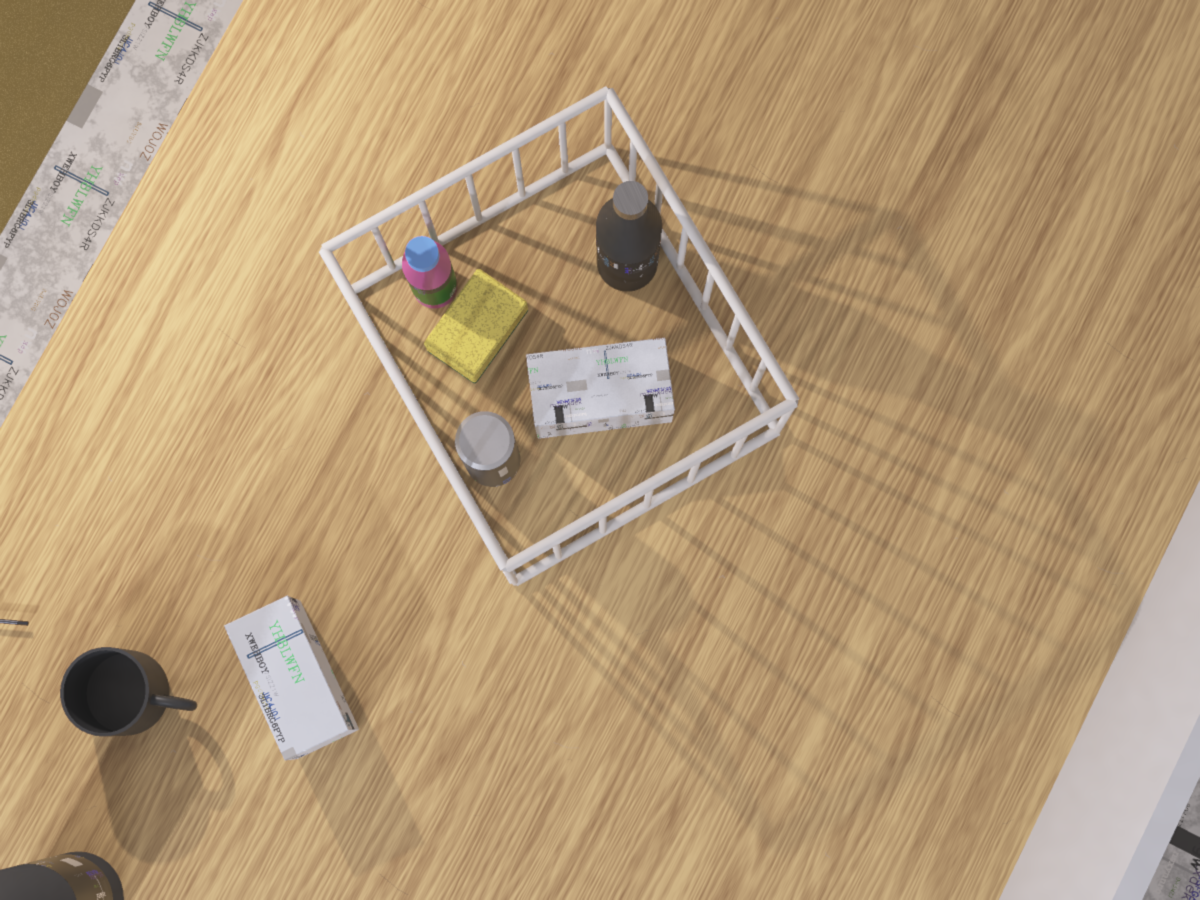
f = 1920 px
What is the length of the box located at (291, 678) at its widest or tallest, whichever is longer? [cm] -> 14 cm
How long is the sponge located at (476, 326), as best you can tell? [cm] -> 9 cm
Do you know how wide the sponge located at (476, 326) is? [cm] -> 6 cm
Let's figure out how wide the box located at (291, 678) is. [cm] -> 7 cm
